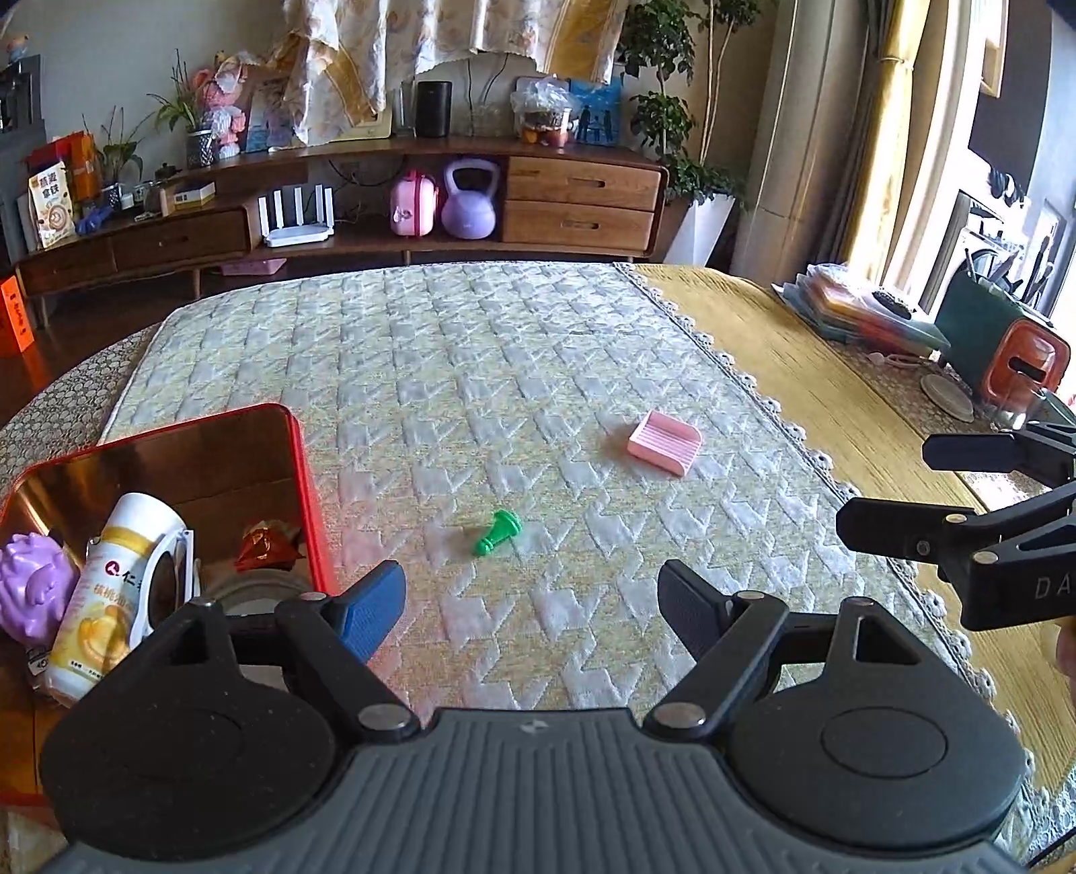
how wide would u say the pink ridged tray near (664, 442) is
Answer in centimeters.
~4.6 cm
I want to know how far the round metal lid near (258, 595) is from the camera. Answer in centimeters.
~18.0 cm
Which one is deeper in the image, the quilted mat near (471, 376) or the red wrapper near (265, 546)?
The quilted mat
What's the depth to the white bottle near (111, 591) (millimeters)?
~147 mm
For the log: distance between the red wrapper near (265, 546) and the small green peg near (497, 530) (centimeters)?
~11.4 cm
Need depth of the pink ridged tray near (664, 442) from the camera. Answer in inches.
~12.8 in
